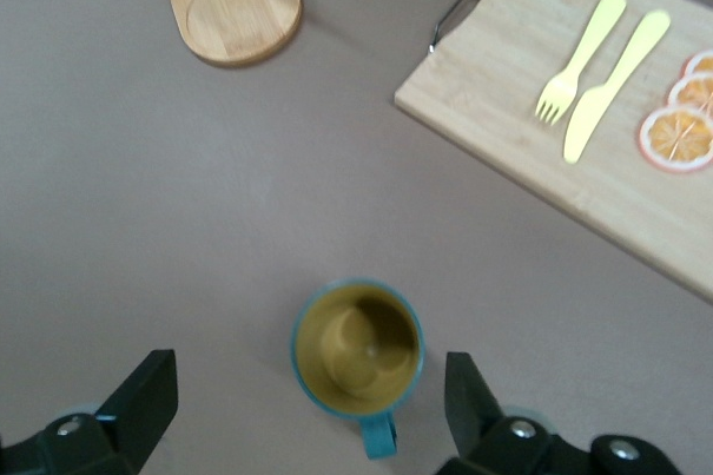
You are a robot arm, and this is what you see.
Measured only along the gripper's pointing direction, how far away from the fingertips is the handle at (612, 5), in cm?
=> 28.0 cm.
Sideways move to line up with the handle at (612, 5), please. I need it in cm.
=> 26.5 cm right.
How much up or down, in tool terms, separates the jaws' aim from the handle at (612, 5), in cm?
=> 22.6 cm up.
